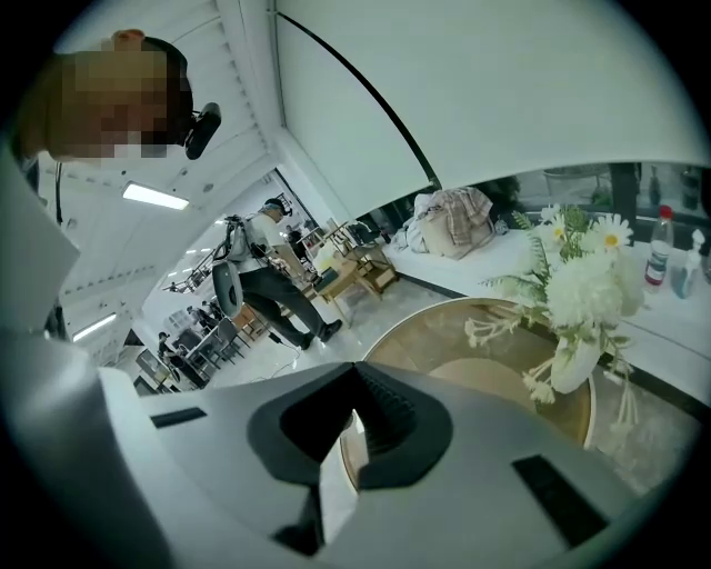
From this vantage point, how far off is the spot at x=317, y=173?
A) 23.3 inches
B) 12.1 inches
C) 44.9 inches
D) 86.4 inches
D
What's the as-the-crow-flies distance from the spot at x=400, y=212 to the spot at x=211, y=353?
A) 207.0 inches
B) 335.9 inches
A
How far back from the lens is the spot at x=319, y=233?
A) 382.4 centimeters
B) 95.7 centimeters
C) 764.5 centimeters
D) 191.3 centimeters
A
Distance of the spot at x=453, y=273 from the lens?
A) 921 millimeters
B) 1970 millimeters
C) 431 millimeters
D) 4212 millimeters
A
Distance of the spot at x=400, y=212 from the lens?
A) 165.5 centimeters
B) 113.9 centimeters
A
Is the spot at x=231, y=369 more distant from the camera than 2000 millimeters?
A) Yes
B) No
A
